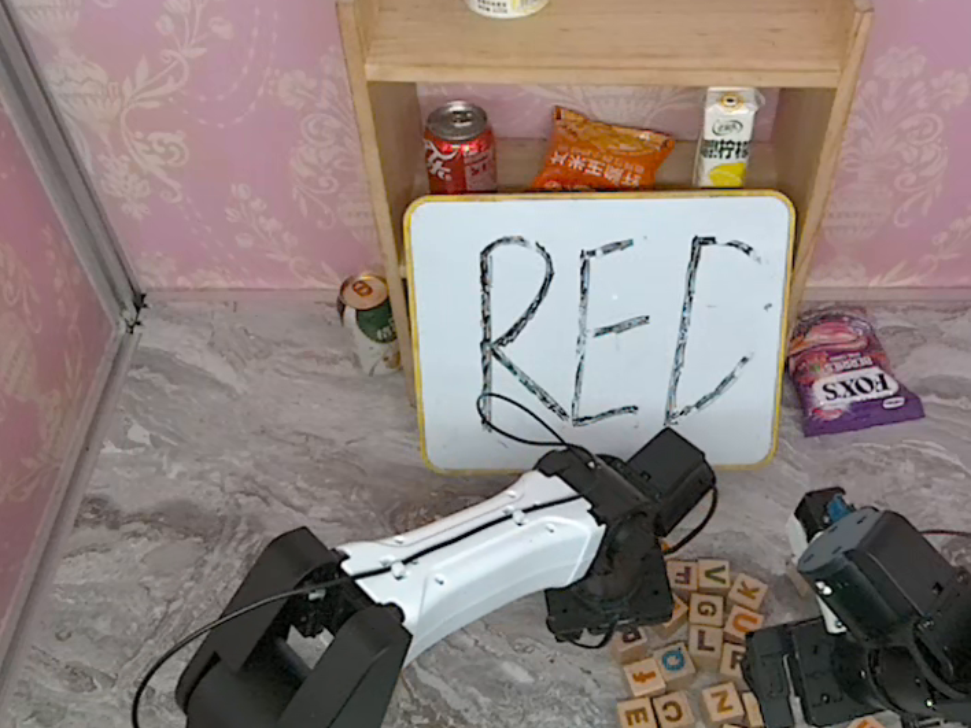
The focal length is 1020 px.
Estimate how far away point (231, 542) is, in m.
1.021
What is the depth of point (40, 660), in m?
0.944
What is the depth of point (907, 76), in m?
1.033
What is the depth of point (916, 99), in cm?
105.3
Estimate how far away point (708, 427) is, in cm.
99.0
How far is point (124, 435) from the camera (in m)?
1.104
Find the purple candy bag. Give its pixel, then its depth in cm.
(845, 377), 110.8 cm
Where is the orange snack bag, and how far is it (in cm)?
(580, 152), 99.5 cm
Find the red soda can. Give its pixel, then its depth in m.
(458, 137), 0.913 m
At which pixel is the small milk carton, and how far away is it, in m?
(730, 117), 0.896 m
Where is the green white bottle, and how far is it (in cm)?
(366, 305), 107.4 cm
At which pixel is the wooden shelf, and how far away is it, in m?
(793, 21), 0.842 m
